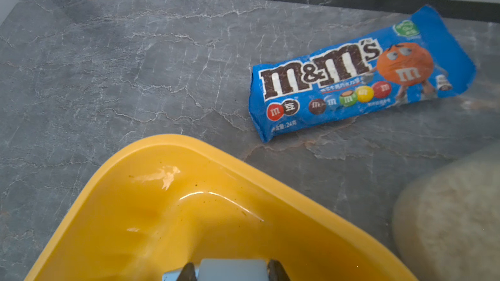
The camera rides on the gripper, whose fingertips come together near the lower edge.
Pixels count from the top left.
Q: Find: distance between gripper tips and the candy packet at pixel 359,73.
a) 8.3 cm
b) 14.1 cm
A: b
